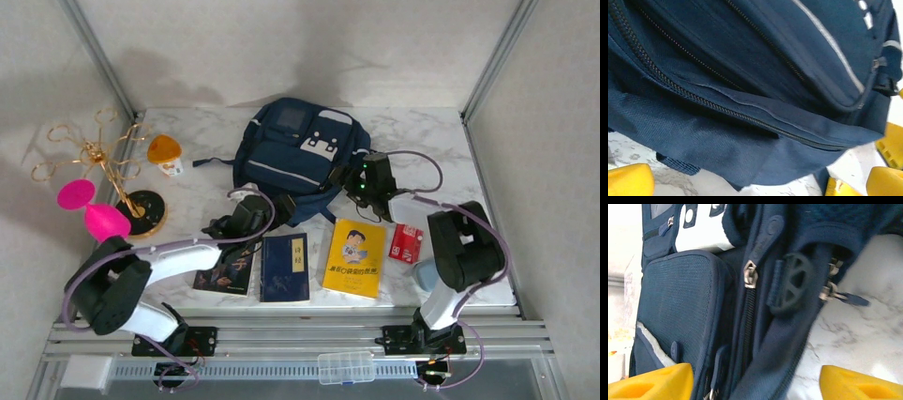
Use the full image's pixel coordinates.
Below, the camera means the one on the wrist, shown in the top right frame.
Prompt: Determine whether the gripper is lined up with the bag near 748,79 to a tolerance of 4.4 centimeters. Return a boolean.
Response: True

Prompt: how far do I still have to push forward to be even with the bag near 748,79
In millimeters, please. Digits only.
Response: 56

